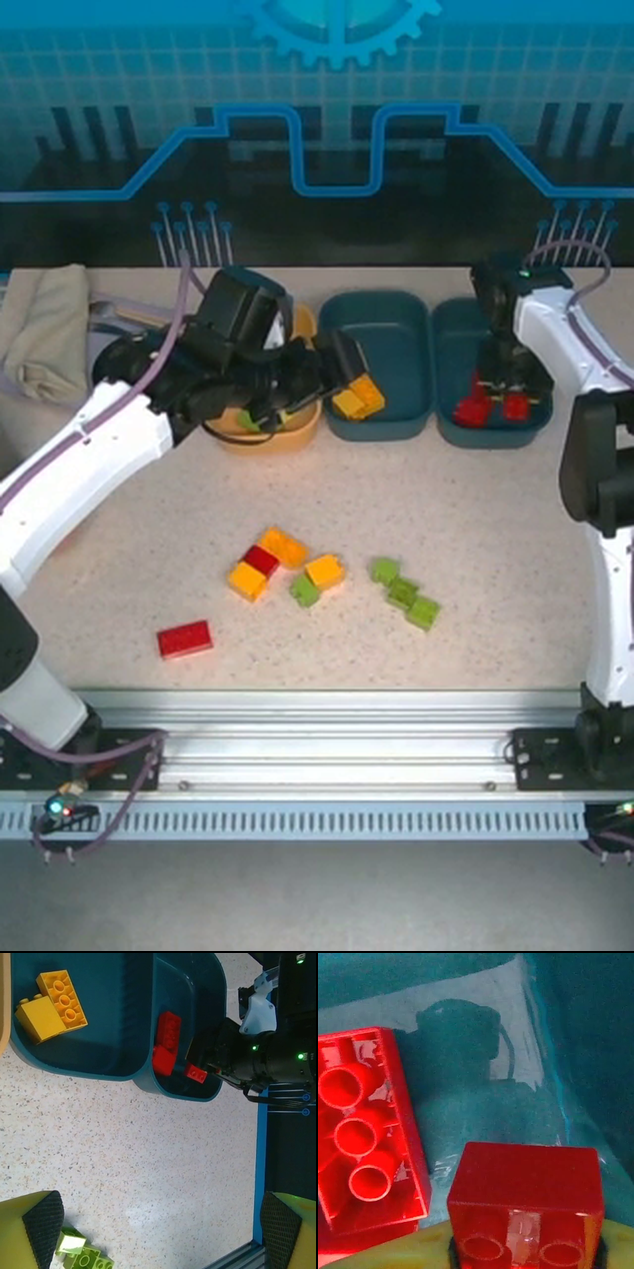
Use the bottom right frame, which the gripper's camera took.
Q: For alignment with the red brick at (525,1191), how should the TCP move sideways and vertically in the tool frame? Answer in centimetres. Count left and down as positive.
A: (0.1, -2.6)
